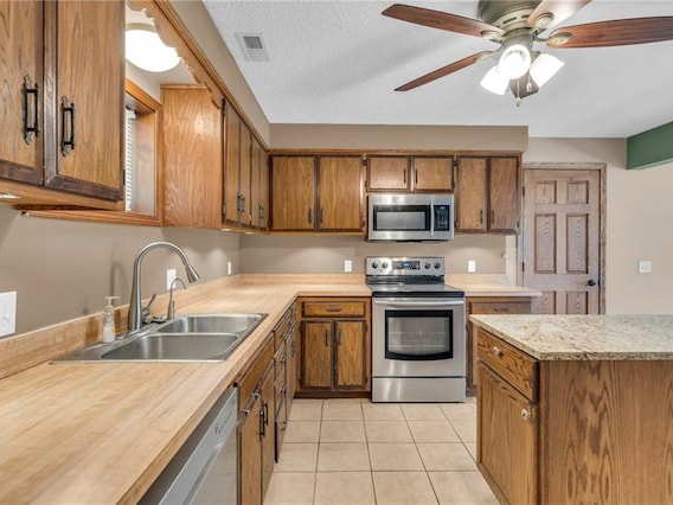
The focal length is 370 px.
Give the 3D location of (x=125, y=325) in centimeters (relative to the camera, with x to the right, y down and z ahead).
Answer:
(-96, 33, 169)

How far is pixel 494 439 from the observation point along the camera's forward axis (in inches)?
70.4

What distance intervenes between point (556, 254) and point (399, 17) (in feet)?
11.1

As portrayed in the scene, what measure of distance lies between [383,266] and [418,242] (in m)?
0.43

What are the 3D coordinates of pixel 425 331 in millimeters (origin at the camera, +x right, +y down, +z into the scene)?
(762, 672, 3143)

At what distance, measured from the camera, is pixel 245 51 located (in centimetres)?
228

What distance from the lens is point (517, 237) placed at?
12.9 feet

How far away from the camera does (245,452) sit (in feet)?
4.72

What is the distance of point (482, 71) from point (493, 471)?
95.5 inches

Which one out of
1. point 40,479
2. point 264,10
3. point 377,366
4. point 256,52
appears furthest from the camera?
point 377,366

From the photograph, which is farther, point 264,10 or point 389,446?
point 389,446

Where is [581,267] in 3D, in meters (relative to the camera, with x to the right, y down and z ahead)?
(2.67, 0.16, 4.01)

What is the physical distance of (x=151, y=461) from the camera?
2.26 ft

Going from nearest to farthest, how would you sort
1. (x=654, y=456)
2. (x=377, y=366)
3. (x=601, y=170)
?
(x=654, y=456), (x=377, y=366), (x=601, y=170)

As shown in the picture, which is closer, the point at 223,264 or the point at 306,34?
the point at 306,34

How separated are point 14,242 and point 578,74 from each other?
3277 mm

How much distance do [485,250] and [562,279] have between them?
987mm

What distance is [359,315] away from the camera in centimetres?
319

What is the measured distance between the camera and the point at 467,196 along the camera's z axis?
11.7 ft

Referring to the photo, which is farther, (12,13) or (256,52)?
(256,52)

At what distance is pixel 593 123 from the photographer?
11.8ft

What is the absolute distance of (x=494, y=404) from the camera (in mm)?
1787

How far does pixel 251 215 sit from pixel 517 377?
209 centimetres
